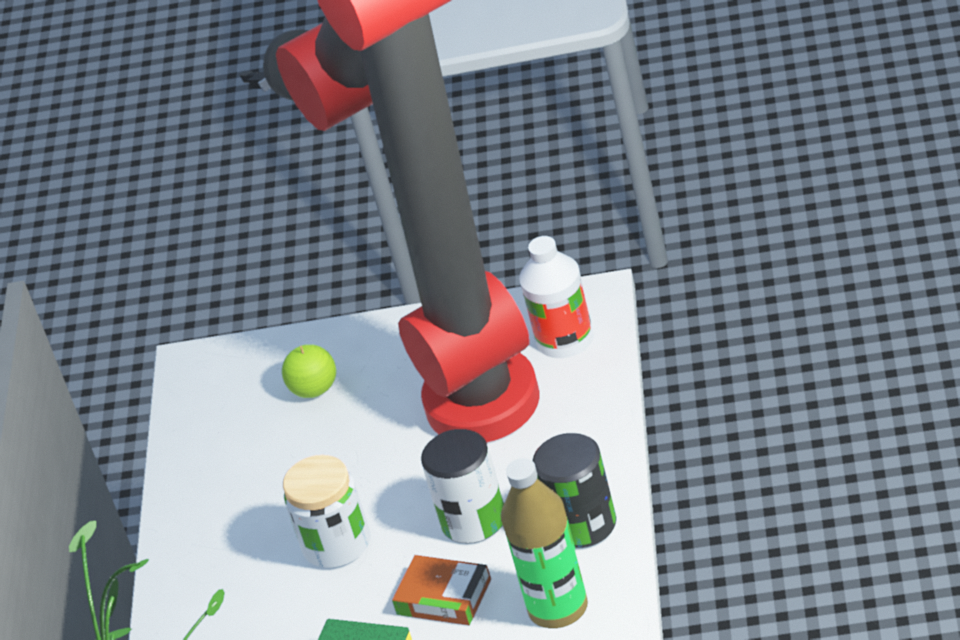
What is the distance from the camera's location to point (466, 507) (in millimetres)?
3288

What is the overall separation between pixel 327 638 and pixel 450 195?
48.3 cm

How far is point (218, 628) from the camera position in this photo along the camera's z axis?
3313 millimetres

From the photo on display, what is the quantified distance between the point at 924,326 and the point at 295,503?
57.03 inches

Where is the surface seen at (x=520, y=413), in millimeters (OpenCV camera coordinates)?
(45, 105, 3432)

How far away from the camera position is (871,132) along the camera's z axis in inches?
188.69

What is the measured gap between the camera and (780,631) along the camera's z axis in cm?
407.6

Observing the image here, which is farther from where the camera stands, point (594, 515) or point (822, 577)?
point (822, 577)

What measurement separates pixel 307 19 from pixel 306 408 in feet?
6.189

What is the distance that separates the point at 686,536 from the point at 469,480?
3.364ft

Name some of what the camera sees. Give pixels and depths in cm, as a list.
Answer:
- bottle (542, 549): 313.3 cm
- can (578, 485): 322.5 cm

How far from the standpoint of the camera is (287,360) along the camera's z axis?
3.531 m

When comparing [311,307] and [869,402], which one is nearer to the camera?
[869,402]

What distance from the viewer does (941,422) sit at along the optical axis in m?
4.300

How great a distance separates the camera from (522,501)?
3.109m

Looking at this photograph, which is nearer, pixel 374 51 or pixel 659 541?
pixel 374 51

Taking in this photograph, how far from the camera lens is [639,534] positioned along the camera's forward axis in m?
3.290

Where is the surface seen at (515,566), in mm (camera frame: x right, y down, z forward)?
(37, 255, 3176)
